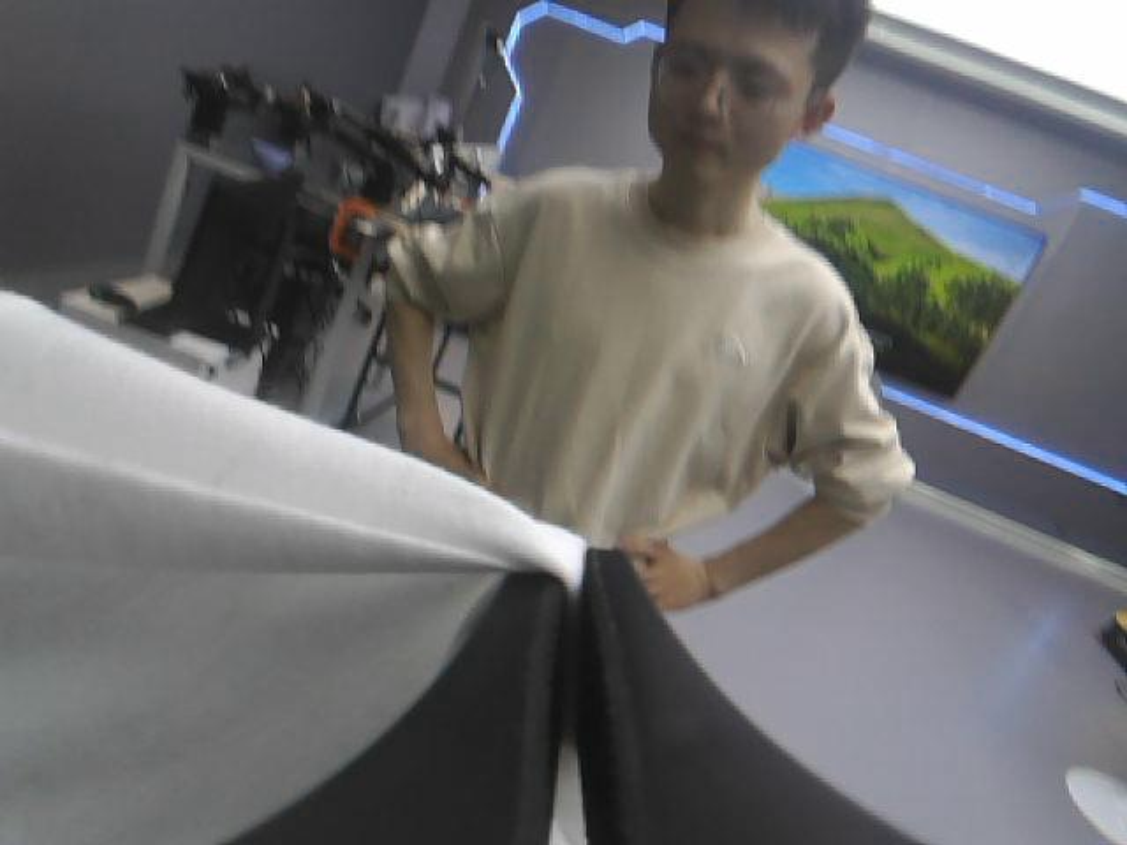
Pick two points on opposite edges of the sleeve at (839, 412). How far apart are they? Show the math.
Real size ≈ 10.9 cm
Edge pixels: (784, 432), (877, 399)
Apparent size = √((877 - 784)² + (432 - 399)²) = 99 px
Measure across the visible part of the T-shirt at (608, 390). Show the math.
Real size ≈ 47.7 cm
Edge pixels: (473, 453), (842, 282)
Apparent size = √((842 - 473)² + (453 - 282)²) = 407 px
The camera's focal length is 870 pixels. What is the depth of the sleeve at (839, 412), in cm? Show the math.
Distance = focal length × real size / apparent size = 870 × 10.9 / 99 = 95.8 cm
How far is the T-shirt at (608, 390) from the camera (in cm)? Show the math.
Distance = focal length × real size / apparent size = 870 × 47.7 / 407 = 102.0 cm
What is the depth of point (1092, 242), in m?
4.524
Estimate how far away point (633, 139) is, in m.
4.843
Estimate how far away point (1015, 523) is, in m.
4.756
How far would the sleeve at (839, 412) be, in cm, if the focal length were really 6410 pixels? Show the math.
Distance = focal length × real size / apparent size = 6410 × 10.9 / 99 = 705.7 cm
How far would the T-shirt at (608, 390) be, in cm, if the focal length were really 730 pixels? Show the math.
Distance = focal length × real size / apparent size = 730 × 47.7 / 407 = 85.6 cm
